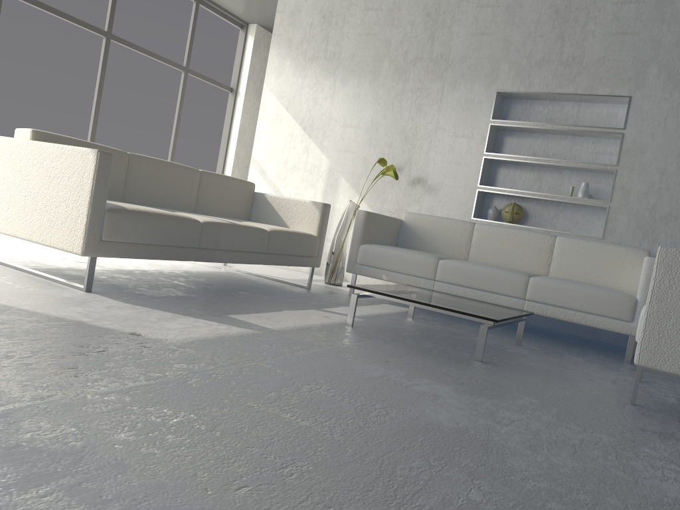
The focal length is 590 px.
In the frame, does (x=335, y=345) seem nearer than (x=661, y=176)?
Yes

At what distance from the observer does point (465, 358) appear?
8.22 ft

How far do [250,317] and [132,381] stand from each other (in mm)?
1125

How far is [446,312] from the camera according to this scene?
2.65 metres

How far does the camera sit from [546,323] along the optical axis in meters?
4.20

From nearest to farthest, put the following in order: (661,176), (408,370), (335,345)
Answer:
(408,370) < (335,345) < (661,176)

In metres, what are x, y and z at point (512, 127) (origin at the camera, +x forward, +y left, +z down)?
(4.43, -1.30, -0.96)

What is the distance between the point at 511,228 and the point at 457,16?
1775 mm

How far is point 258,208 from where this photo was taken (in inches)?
166

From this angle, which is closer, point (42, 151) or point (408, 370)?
point (408, 370)

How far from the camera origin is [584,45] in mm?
4153

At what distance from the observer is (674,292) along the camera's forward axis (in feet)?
6.78

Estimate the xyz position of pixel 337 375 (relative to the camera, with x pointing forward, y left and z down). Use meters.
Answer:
(1.84, 0.01, 0.38)

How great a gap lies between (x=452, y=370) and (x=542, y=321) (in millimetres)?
2239

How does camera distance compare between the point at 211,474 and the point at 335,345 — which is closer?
the point at 211,474

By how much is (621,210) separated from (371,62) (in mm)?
2327

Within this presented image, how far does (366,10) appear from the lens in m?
5.02

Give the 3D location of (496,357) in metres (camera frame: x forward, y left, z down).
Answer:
(2.66, -0.71, 0.46)

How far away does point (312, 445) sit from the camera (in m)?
1.23

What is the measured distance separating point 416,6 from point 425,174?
4.55ft

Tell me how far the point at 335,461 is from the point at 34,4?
15.6ft

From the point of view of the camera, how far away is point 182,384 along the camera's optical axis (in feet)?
4.86

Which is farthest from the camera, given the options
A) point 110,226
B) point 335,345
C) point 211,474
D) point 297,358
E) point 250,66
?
point 250,66
